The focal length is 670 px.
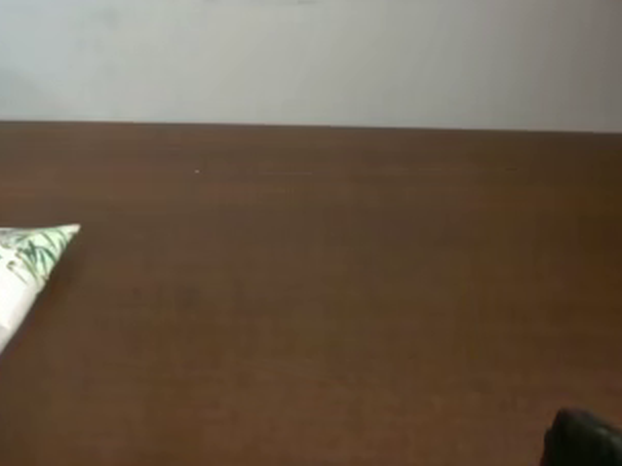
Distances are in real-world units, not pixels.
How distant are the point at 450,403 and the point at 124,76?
1.341 ft

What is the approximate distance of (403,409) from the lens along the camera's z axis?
1.133ft

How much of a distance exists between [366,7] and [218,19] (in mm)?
130

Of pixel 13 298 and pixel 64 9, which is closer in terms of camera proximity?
pixel 13 298

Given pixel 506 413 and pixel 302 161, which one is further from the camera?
pixel 302 161

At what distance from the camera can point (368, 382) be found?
358 mm

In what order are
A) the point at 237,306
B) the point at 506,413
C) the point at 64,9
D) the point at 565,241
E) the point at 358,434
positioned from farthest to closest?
the point at 64,9
the point at 565,241
the point at 237,306
the point at 506,413
the point at 358,434

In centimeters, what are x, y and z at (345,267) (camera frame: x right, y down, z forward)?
(2.0, 2.2, 44.4)

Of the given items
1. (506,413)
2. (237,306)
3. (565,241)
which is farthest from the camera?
(565,241)

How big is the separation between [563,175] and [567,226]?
0.091 meters

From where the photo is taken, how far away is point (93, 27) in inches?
22.18

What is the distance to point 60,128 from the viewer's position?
58.8 cm

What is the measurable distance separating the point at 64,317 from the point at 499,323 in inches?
9.95

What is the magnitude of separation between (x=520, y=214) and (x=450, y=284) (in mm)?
122

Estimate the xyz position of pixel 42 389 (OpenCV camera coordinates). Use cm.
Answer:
(-13.6, 7.9, 32.2)

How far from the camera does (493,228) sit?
508mm

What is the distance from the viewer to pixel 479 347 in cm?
39.1

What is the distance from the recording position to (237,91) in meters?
0.616

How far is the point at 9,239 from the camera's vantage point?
14.52 inches

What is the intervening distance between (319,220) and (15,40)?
12.70 inches

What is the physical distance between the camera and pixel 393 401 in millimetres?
349

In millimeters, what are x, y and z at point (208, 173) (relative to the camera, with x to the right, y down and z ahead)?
(-85, -49, 538)

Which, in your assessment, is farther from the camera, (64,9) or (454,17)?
(454,17)
